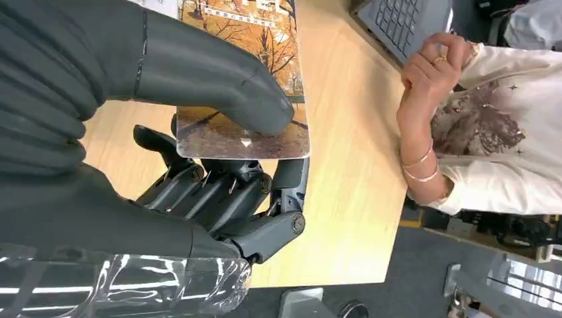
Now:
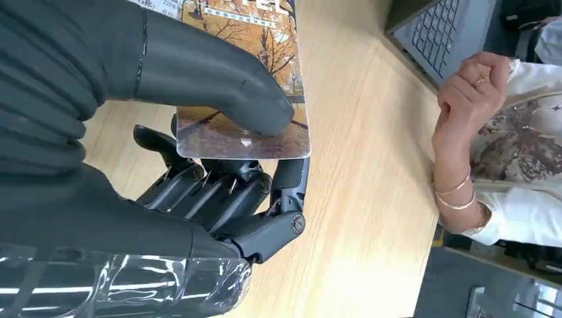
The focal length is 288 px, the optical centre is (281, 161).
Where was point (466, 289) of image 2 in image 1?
[444, 266]
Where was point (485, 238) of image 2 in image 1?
[449, 208]
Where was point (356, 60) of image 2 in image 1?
[322, 39]
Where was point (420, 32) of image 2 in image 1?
[383, 13]
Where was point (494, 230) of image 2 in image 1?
[456, 200]
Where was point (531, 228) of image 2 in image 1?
[488, 197]
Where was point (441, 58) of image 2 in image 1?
[405, 39]
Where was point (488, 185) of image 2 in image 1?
[453, 160]
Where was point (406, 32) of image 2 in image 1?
[370, 12]
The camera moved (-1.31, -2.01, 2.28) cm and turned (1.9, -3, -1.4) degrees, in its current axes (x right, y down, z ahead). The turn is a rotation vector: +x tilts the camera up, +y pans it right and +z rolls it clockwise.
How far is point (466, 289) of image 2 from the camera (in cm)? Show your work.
Match in image 1: (444, 266)
Lens distortion: small
With the camera's turn undone = (444, 266) rotated by (-1.9, 3, 1.4) degrees = (464, 285)
Shift in y = 285 - 289 = -4 px, too small to triangulate
Depth by eye: about 251.4 cm
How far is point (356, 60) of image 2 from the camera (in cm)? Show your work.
Match in image 1: (322, 39)
Lens distortion: small
With the camera's turn undone = (322, 39) rotated by (-1.9, 3, 1.4) degrees = (340, 50)
Shift in x = 340 - 356 = -16 px
Pixels from centre = 340 - 281 = 59 px
Depth = (focal length * move right - pixels from centre * move ahead) / shift = (288 * (-1.31) - 59 * 2.28) / (-16) = (-377.28 - 134.52) / (-16) = -511.8 / (-16) = 32.0 cm
